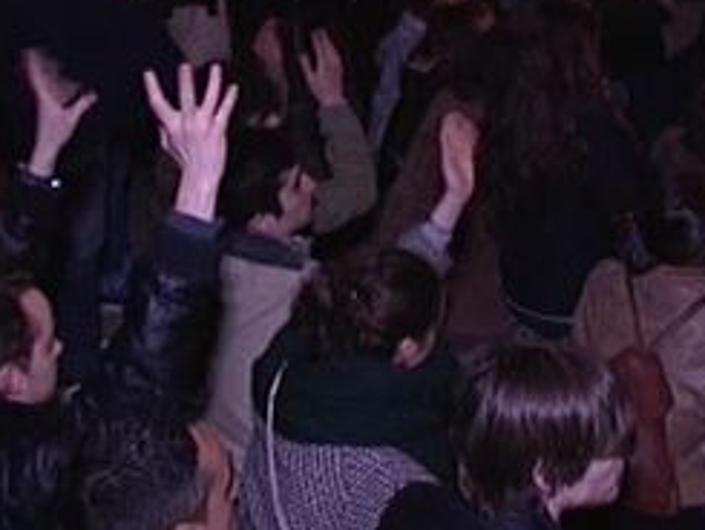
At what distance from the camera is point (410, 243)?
152 inches

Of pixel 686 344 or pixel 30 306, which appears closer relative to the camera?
pixel 30 306

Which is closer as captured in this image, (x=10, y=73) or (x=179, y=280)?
(x=179, y=280)

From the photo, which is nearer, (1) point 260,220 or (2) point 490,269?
(1) point 260,220

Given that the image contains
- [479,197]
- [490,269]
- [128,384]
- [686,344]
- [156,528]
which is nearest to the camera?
[156,528]

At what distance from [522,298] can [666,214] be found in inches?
30.4

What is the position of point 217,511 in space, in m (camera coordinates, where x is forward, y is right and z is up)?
(2.35, -0.20, -0.37)

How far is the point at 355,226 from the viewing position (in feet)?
16.7

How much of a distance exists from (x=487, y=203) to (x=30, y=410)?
2.20 meters

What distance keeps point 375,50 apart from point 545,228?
272cm

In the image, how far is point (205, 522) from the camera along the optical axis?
2301 millimetres

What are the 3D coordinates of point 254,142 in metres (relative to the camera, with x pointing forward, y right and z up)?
(3.93, -0.25, 0.31)

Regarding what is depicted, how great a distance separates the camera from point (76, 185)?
4330 mm

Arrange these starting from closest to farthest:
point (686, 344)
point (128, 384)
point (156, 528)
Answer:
point (156, 528) < point (128, 384) < point (686, 344)

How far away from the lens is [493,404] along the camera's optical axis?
2.49 meters

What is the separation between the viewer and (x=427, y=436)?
2.91 meters

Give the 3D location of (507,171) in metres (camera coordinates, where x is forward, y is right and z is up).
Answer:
(4.52, 0.46, 0.28)

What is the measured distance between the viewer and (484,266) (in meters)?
6.21

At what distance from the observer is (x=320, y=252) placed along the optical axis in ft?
16.5

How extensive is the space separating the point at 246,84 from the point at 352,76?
2.44m

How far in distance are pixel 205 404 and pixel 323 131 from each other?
120 cm

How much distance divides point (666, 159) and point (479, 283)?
5.40 feet

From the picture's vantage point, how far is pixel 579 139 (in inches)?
176
